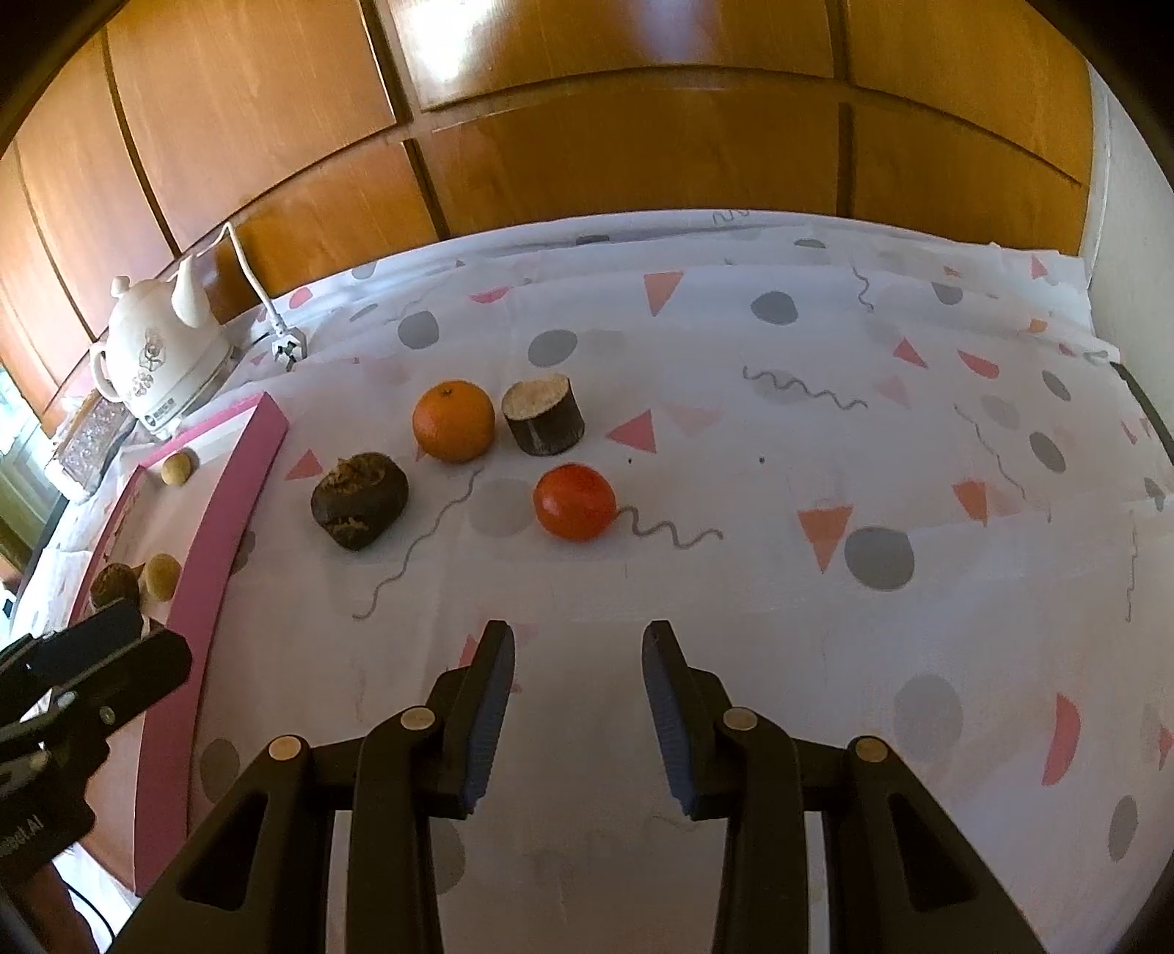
Q1. From this photo, how wide is the tomato near (x=572, y=498), in millimetres?
A1. ~28 mm.

Q2. Which is nearest the camera out of the cut stub near (x=544, y=419) and the tomato near (x=572, y=498)?
A2. The tomato.

Q3. What is the Euclidean distance between the dark brown fruit near (x=356, y=501) and the tomato near (x=572, y=498), in millimetres?
A3. ~93 mm.

